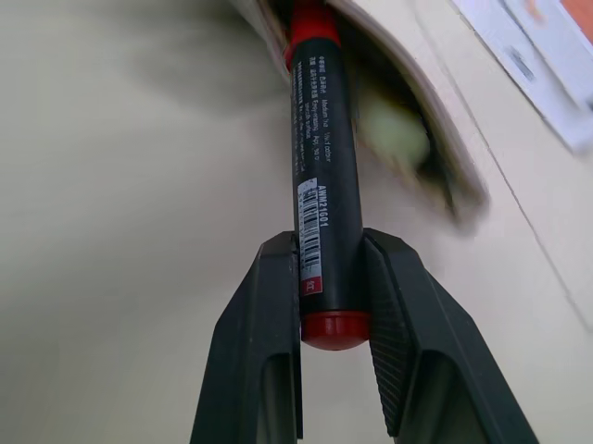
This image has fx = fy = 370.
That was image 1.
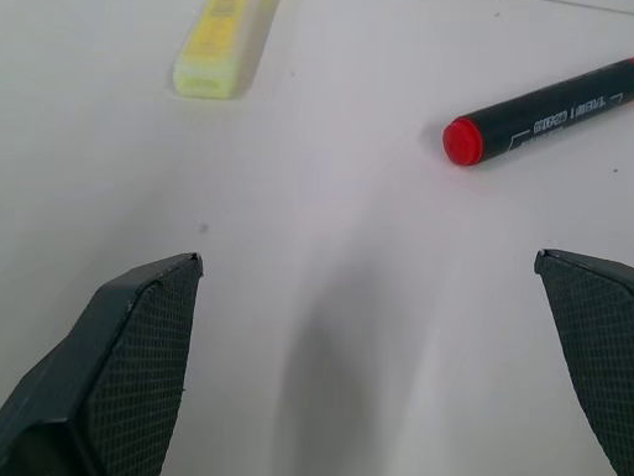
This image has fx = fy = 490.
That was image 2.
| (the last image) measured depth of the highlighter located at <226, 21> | 0.22 metres. |
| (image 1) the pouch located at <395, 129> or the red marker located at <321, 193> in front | The red marker. |
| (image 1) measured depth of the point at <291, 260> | 0.08 metres. |
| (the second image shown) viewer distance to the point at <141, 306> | 0.07 metres. |
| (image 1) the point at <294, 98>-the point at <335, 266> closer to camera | The point at <335, 266>. |
